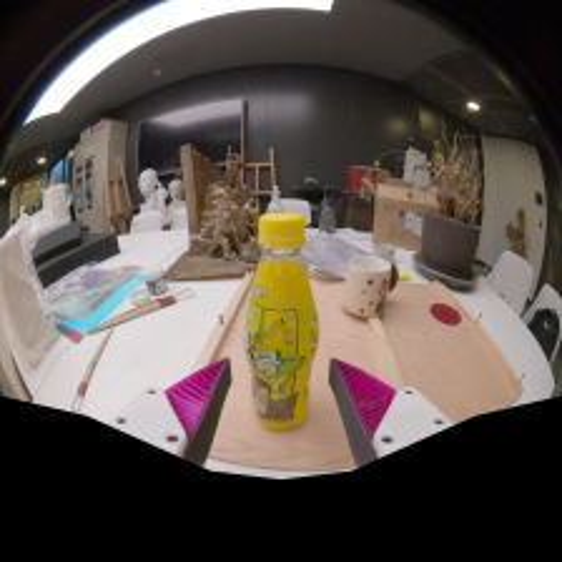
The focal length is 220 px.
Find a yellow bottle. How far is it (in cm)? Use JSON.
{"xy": [282, 319], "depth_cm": 14.4}
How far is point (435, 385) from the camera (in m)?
0.24
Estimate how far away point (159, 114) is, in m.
1.93
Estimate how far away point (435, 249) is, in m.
0.55
